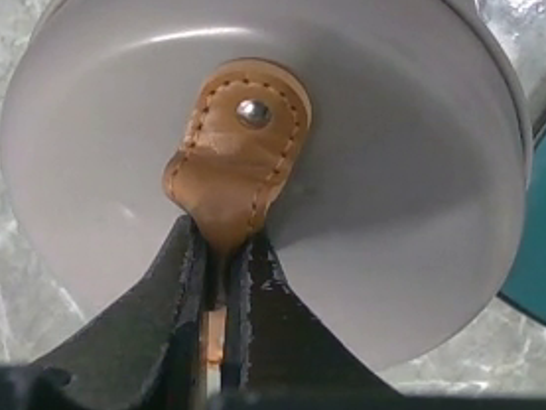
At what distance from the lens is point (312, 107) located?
127 millimetres

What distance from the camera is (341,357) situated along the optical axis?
0.09m

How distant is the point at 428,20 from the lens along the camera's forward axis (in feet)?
0.41

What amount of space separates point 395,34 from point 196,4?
3.2cm

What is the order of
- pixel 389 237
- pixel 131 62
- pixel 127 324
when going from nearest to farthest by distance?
pixel 127 324
pixel 131 62
pixel 389 237

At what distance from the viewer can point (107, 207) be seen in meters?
0.15

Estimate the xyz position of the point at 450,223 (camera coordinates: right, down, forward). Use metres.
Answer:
(0.032, 0.003, 0.142)

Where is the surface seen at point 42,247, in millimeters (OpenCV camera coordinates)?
(-47, 9, 158)

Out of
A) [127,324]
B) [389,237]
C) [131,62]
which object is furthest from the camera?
[389,237]

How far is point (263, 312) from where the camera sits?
9.8 centimetres

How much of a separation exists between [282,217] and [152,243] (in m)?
0.03

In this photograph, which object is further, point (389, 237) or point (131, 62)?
point (389, 237)

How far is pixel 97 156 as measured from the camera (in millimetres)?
139

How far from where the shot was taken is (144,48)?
0.402 feet

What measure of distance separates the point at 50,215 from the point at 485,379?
0.32 metres

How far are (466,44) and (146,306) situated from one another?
7.0 centimetres

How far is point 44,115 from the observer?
136 mm

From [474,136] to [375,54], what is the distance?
0.077 feet

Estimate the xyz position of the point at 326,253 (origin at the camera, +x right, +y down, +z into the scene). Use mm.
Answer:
(10, 9, 147)

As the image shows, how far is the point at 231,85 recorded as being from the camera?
12.1 cm

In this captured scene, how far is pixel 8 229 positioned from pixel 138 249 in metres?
0.28

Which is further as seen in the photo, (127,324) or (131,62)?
(131,62)
